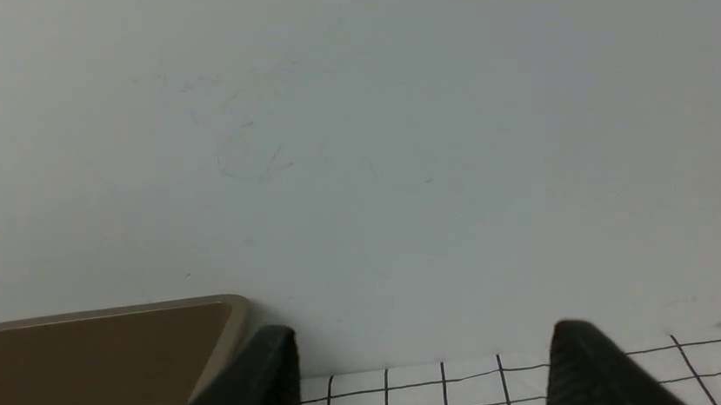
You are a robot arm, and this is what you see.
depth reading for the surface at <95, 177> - 25.5 inches
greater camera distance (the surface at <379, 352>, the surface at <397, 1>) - the surface at <379, 352>
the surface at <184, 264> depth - 26.4 inches
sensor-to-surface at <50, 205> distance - 26.0 inches
